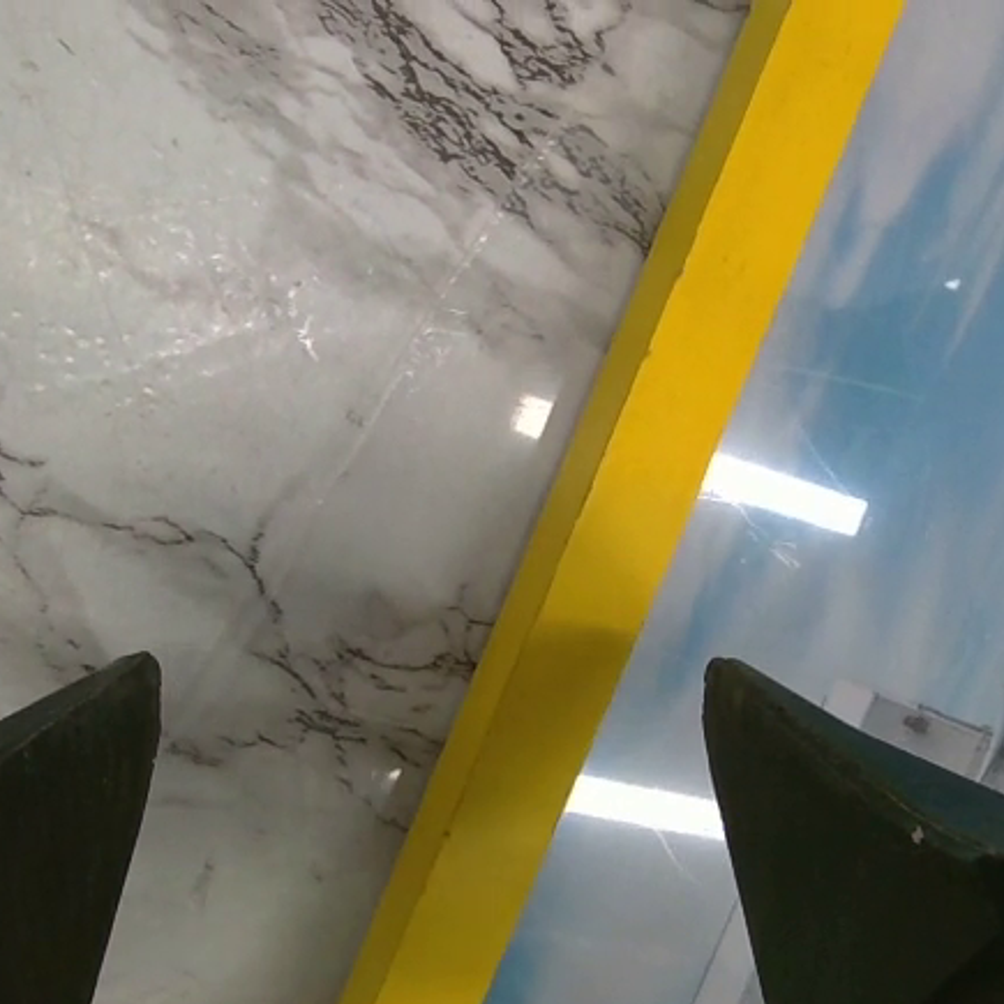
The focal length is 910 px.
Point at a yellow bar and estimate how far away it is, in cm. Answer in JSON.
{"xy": [774, 137], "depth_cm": 15.7}
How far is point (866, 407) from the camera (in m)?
0.19
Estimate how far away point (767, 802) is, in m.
0.12
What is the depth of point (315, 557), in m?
0.17
